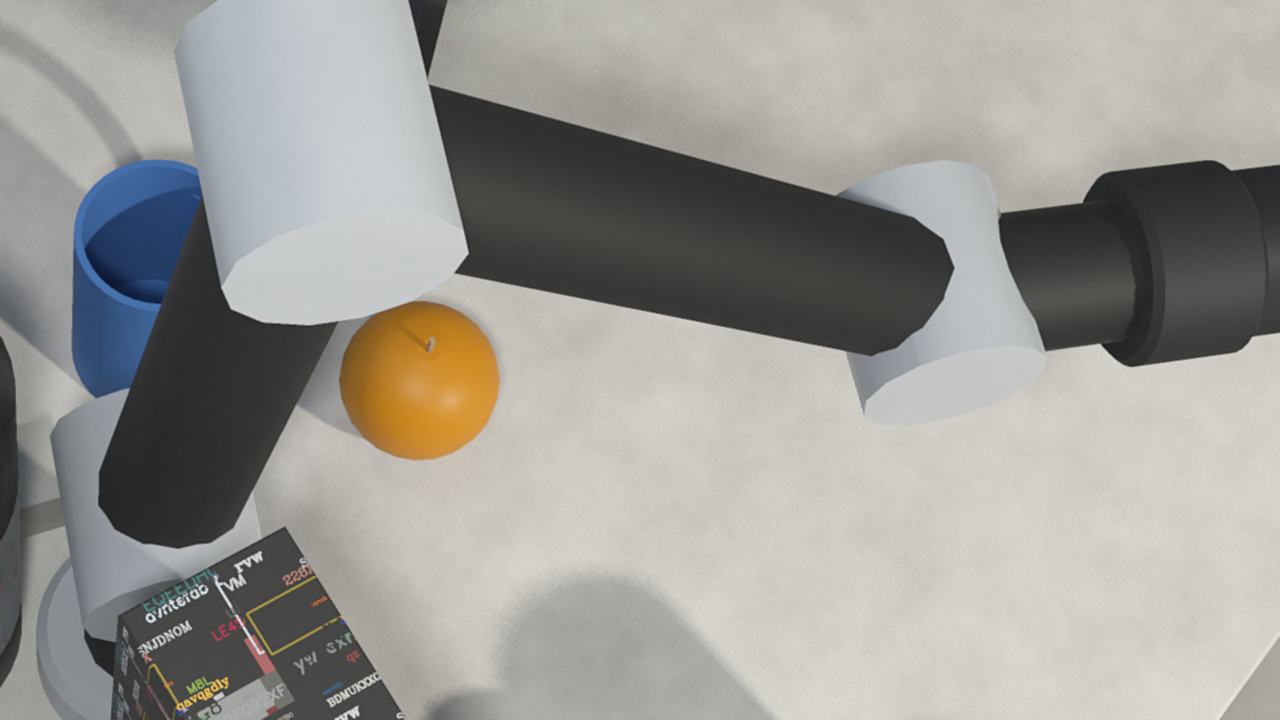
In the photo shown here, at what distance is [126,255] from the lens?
3.594 ft

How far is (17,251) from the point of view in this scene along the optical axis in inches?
44.09

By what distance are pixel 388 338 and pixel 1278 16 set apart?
0.498 meters

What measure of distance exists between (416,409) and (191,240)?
0.334 meters

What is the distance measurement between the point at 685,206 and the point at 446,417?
12.39 inches

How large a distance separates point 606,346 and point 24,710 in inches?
11.45

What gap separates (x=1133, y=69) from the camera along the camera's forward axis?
127.3 cm

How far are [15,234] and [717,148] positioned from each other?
313 mm

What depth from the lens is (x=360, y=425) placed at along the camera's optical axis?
3.558 feet

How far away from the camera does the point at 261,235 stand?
2.179ft

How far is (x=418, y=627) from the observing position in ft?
3.568

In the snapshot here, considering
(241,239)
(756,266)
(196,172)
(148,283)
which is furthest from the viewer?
(148,283)

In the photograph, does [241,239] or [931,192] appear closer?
[241,239]

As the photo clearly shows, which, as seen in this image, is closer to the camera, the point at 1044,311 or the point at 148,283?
the point at 1044,311

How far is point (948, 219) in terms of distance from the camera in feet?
2.939

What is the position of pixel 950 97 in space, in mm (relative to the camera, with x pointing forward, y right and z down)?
(1245, 145, -123)

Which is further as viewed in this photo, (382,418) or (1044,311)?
(382,418)

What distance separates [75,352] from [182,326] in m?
0.341

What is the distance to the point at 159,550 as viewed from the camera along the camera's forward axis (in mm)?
882

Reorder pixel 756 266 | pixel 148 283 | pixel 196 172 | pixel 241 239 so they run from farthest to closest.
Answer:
pixel 148 283 > pixel 196 172 > pixel 756 266 > pixel 241 239

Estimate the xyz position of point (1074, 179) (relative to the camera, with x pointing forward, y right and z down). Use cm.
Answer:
(124.0, 20.2, -8.4)

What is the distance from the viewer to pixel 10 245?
1.120 metres

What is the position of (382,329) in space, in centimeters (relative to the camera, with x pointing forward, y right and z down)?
(107.8, -10.4, -1.2)
